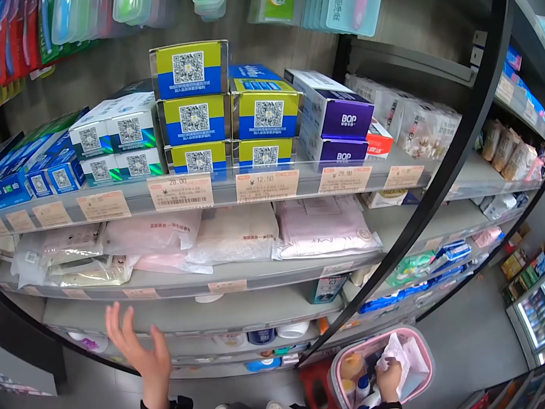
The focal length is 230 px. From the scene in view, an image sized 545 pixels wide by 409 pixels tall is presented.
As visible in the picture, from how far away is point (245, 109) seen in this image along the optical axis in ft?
0.54

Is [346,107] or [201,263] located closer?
[346,107]

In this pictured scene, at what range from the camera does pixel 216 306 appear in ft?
1.73

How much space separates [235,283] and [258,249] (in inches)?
2.39

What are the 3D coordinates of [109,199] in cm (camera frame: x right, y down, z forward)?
(-14.7, -0.6, 17.2)

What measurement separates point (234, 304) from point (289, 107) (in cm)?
49.0

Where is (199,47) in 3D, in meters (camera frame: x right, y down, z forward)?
(-0.050, -0.105, 0.124)

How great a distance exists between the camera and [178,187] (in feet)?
0.61

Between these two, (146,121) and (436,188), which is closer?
(146,121)

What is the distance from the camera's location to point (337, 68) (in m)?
0.43

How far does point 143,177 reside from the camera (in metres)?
0.20

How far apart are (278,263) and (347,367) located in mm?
571

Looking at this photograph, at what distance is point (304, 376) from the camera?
1.02 m

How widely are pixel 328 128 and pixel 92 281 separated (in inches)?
15.83

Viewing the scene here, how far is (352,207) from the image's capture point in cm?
42.9

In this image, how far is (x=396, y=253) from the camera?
12.57 inches

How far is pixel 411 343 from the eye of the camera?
665 millimetres

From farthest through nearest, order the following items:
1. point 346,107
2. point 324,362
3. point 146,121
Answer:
point 324,362 > point 346,107 > point 146,121

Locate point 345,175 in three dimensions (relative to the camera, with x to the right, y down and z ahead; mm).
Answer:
(70, -29, 216)

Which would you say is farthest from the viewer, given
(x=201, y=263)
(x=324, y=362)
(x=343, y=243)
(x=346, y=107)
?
(x=324, y=362)

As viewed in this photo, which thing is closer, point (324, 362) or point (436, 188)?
point (436, 188)

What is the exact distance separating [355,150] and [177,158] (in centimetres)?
16.2

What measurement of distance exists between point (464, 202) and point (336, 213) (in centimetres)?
42.9
